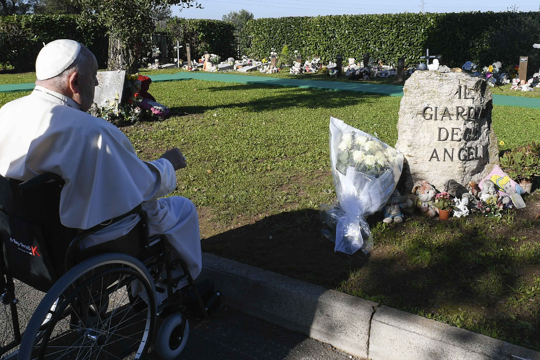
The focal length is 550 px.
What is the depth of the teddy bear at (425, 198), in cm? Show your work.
Edge pixels: (417, 181), (435, 216)
True size ≈ 30.0 cm
Size in pixels = sqrt((435 - 417)^2 + (216 - 181)^2) = 39 px
Depth = focal length * true size / size in pixels = 550 * 30.0 / 39 = 423.1 cm
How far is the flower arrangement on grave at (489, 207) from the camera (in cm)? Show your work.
Edge pixels: (476, 206), (503, 206)
True size ≈ 20.8 cm
Size in pixels = 503 - 476 = 27 px
Depth = focal length * true size / size in pixels = 550 * 20.8 / 27 = 423.7 cm
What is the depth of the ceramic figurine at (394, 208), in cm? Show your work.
Edge pixels: (395, 189), (397, 223)
True size ≈ 25.3 cm
Size in pixels = sqrt((397 - 395)^2 + (223 - 189)^2) = 34 px
Depth = focal length * true size / size in pixels = 550 * 25.3 / 34 = 409.3 cm
